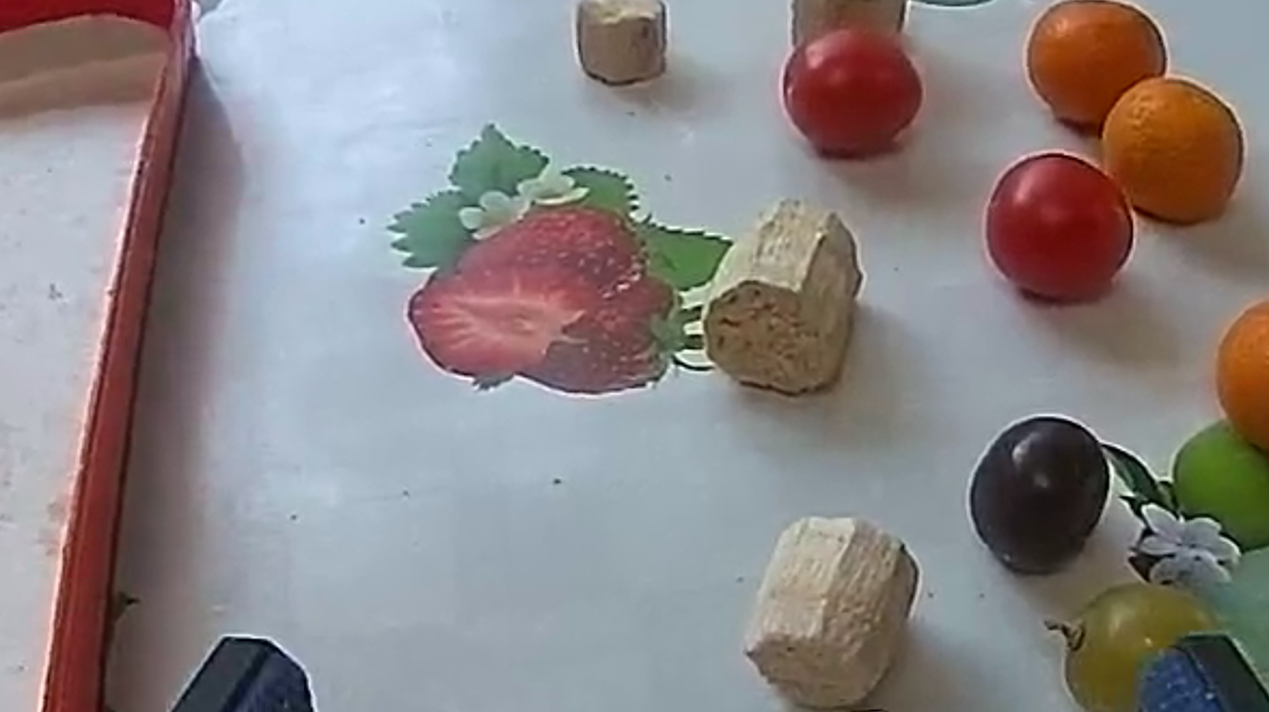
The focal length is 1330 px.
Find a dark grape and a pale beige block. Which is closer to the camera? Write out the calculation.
Dark grape: pixel (1045, 480), depth ≈ 22.8 cm
Pale beige block: pixel (782, 303), depth ≈ 25.9 cm
Depths: 22.8 < 25.9
Answer: dark grape
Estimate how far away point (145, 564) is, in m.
0.238
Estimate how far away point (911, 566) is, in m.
0.222
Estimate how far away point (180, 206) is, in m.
0.318
